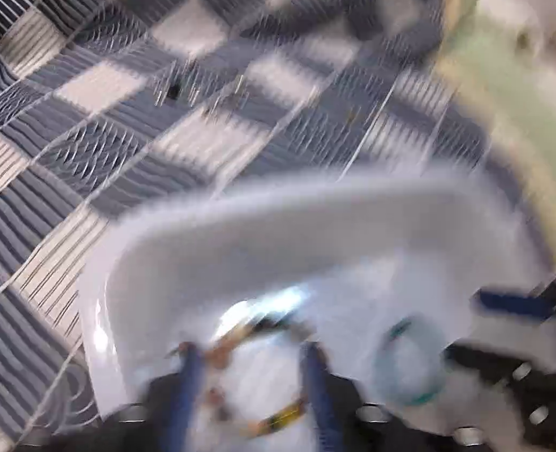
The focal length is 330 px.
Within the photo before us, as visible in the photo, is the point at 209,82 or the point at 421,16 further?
the point at 421,16

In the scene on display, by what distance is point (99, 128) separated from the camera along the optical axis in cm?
25.0

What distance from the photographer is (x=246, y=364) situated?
0.18 metres

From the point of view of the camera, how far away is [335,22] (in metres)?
0.42

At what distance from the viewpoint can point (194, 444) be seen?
0.474ft

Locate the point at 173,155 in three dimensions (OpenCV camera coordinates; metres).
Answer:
(-0.082, -0.057, 0.251)

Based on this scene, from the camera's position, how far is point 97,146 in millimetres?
238

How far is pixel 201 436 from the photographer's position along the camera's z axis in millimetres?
148

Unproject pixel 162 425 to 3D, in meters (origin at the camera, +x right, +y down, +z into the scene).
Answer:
(-0.028, 0.049, 0.068)

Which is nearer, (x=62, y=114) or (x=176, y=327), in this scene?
(x=176, y=327)

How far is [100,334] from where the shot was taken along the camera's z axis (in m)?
0.10

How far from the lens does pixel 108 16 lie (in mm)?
308

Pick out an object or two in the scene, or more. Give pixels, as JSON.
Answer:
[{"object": "brown bracelet", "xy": [248, 385]}]

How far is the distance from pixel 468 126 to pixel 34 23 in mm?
568

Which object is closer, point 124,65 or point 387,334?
point 387,334

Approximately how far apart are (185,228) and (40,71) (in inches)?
13.01

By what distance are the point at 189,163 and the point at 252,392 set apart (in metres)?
0.17

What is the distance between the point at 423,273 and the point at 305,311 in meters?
0.12
